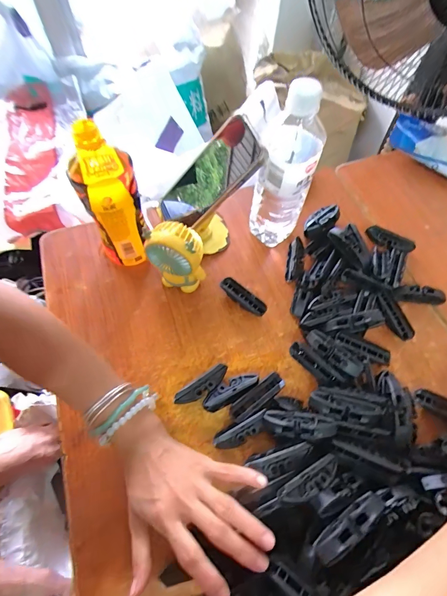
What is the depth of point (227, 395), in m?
0.350
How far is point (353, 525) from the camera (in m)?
0.262
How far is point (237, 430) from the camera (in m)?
0.331
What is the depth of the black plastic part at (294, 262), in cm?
44.9
